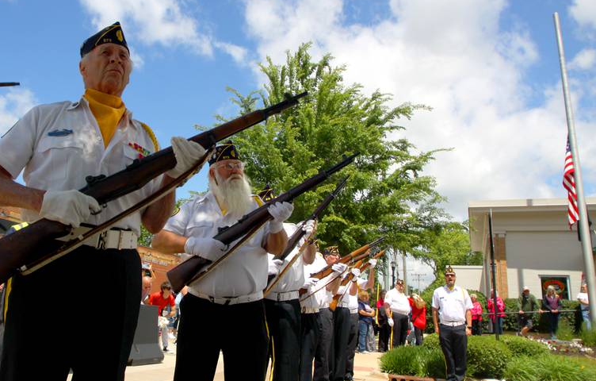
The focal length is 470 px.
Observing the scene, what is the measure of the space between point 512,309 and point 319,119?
1079 centimetres

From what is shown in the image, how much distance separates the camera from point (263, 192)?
17.6 feet

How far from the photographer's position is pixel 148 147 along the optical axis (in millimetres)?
2640

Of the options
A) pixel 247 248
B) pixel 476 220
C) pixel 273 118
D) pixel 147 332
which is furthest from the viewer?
pixel 476 220

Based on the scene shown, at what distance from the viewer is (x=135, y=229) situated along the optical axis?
2385mm

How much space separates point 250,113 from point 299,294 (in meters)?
3.87

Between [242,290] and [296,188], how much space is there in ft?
4.00

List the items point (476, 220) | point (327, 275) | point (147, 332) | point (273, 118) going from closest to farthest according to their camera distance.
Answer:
point (327, 275)
point (147, 332)
point (273, 118)
point (476, 220)

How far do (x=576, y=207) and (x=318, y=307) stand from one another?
12.2 metres

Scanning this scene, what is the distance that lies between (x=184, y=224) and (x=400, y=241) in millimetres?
14838

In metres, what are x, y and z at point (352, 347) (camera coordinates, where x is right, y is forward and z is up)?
(1.06, 9.22, -3.06)

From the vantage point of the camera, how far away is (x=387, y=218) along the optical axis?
17.6m

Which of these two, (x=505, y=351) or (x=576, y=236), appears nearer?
(x=505, y=351)

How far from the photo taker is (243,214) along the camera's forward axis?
12.8 ft

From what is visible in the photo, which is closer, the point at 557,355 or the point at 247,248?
the point at 247,248

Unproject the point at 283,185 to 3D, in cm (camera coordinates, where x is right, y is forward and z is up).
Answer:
(-52, 1668, 18)

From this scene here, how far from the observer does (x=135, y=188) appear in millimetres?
2238

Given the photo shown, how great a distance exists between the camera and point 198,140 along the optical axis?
2.42 m

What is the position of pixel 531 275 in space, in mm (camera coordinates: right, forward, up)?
(10366, 21102, -3785)

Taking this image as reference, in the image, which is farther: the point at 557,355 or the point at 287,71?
the point at 287,71

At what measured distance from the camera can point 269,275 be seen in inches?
193

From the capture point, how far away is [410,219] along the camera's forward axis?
17.8 metres

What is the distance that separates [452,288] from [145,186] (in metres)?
8.06
